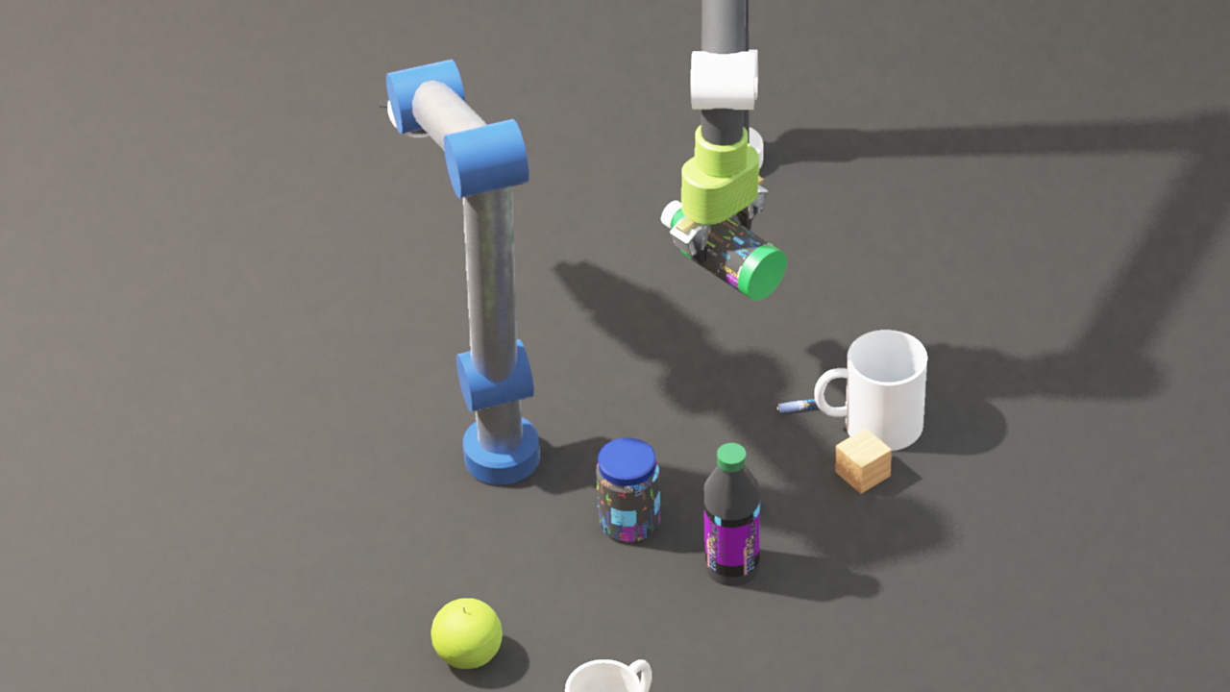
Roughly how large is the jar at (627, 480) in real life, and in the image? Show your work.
True size: about 11.5 cm
Opposite edges: (626, 438), (630, 540)
Size in pixels = sqrt((630 - 626)^2 + (540 - 438)^2) = 102 px
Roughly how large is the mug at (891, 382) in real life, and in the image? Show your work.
True size: about 12.9 cm
Opposite edges: (847, 431), (924, 348)
Size in pixels = sqrt((924 - 847)^2 + (431 - 348)^2) = 113 px
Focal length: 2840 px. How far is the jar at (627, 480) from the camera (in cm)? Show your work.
Distance = focal length * true size / size in pixels = 2840 * 11.5 / 102 = 320.2 cm
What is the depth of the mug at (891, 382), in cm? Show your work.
Distance = focal length * true size / size in pixels = 2840 * 12.9 / 113 = 324.2 cm
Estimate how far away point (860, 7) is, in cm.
381.5
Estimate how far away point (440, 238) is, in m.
3.51
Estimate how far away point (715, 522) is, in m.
3.02
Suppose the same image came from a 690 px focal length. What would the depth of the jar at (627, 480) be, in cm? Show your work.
Distance = focal length * true size / size in pixels = 690 * 11.5 / 102 = 77.8 cm
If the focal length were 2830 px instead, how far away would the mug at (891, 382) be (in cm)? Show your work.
Distance = focal length * true size / size in pixels = 2830 * 12.9 / 113 = 323.1 cm
